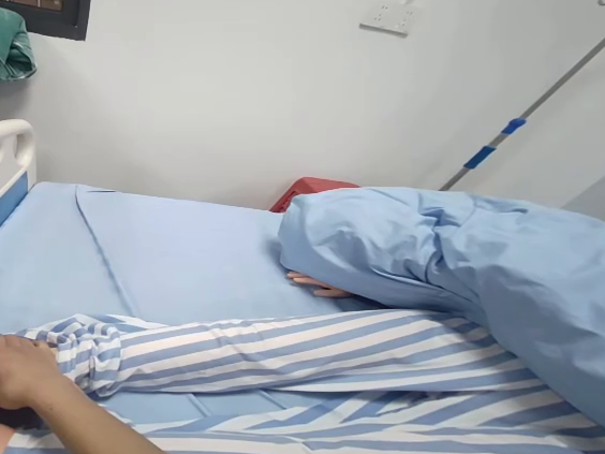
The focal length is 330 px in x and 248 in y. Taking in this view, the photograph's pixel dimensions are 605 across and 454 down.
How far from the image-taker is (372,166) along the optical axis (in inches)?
64.29

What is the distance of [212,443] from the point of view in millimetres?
351

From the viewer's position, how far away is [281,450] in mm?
377

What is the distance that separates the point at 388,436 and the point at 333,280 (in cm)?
36.9

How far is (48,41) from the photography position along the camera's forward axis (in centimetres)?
90.3

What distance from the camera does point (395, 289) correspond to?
74.8 cm

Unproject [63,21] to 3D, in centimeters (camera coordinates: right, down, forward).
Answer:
(-74.0, -93.5, 88.6)

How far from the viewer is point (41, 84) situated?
36.47 inches

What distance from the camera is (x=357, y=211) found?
29.77 inches

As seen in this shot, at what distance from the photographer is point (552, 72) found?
1.605m

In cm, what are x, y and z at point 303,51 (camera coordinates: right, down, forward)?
(0.1, -77.1, 121.5)

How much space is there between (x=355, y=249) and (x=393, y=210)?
0.120 m

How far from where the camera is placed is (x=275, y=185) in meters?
1.402

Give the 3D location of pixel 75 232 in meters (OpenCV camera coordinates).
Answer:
(-0.472, 0.018, 0.622)
